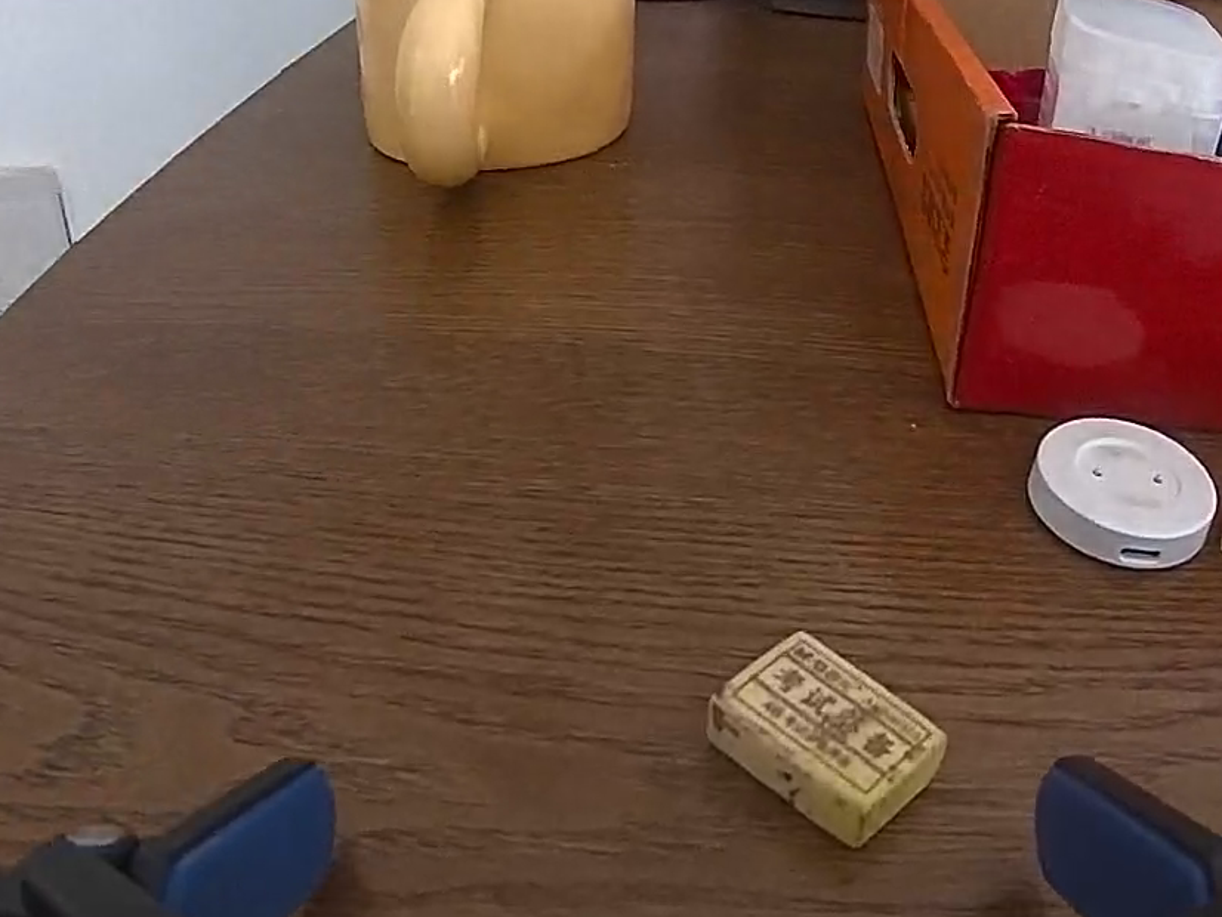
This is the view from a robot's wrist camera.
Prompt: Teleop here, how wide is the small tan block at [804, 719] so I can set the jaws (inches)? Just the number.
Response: 1

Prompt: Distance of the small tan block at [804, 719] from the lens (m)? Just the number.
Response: 0.16

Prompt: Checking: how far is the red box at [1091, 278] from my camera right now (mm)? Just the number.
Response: 222

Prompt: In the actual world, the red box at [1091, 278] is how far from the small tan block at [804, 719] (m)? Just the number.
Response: 0.12

